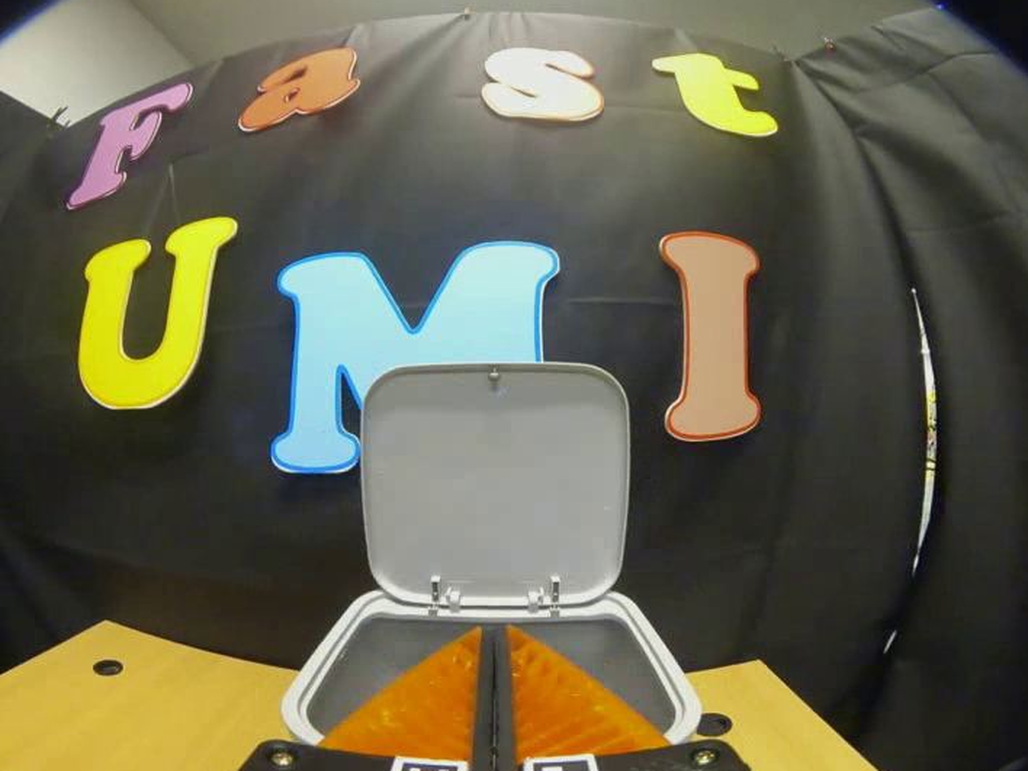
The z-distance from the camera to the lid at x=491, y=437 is 12 inches.
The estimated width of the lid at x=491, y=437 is 7 inches.
